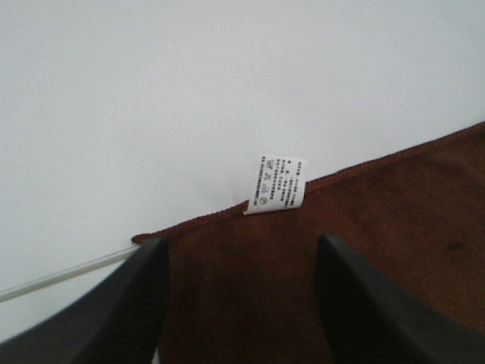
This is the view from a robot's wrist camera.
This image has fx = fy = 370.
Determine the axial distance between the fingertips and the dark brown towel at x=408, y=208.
Roughly 8.1 cm.
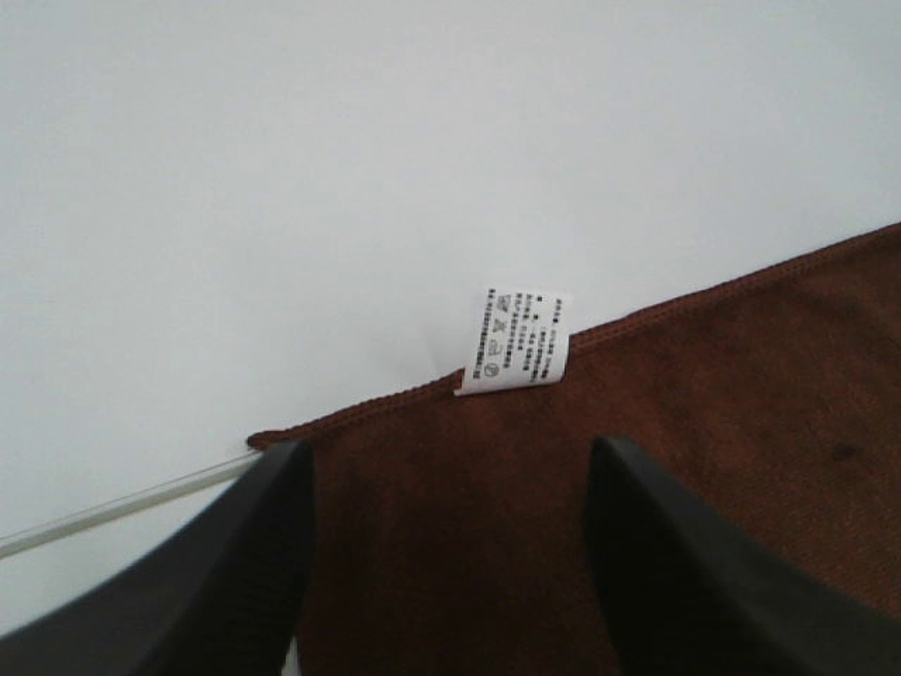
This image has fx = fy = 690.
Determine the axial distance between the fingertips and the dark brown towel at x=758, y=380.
Roughly 8.3 cm.
